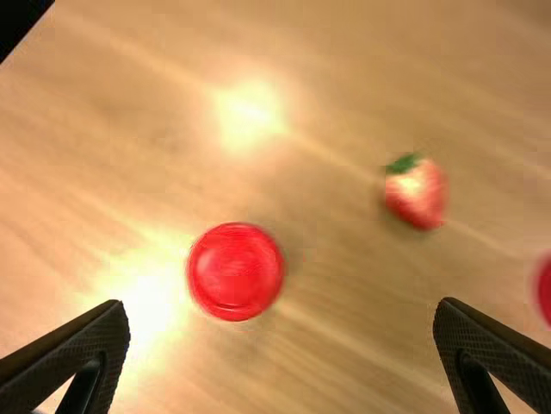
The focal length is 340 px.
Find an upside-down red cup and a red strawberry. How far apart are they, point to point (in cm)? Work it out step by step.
Upside-down red cup: at (234, 272), depth ~ 22.6 cm
Red strawberry: at (415, 192), depth ~ 32.3 cm
Gap across the image ~ 17.1 cm
Depth gap = 32.3 - 22.6 = 9.7 cm
Straight-line distance = sqrt(gap across the image**2 + depth gap**2) = sqrt(17.1**2 + 9.7**2) = 19.7 cm
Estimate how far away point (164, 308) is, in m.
0.319
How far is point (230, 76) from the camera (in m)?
0.372
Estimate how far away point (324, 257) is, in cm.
34.6
